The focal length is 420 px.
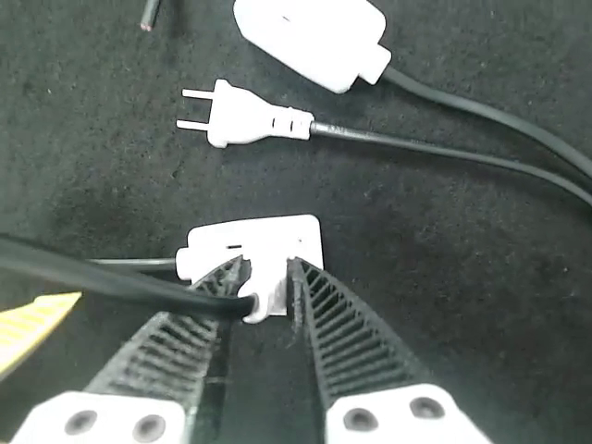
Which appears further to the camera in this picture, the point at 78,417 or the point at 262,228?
the point at 262,228

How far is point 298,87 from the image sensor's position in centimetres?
16.2

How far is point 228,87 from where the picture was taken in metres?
0.157

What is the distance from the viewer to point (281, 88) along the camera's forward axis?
0.533ft

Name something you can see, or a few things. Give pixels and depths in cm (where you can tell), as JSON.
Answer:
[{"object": "black cord", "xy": [112, 276]}, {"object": "white socket", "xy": [252, 242]}, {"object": "loose white two-prong plug", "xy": [242, 121], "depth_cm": 15.6}]

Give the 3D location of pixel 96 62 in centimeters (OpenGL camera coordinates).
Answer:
(-8.4, 6.5, -16.9)

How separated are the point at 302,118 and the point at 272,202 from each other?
0.034m

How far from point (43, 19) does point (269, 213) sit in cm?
12.3

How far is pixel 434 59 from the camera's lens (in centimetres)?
15.6

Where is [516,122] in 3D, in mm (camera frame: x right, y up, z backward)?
(75, 36, -149)

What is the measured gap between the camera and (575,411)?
0.149m

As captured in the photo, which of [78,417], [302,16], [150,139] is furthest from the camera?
[150,139]

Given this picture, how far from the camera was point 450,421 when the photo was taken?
7.4 centimetres

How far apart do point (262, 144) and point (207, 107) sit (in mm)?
26

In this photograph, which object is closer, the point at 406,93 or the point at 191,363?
the point at 191,363

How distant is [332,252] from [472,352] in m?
0.063

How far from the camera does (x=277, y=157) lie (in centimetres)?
16.3

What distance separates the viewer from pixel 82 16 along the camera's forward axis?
169 mm
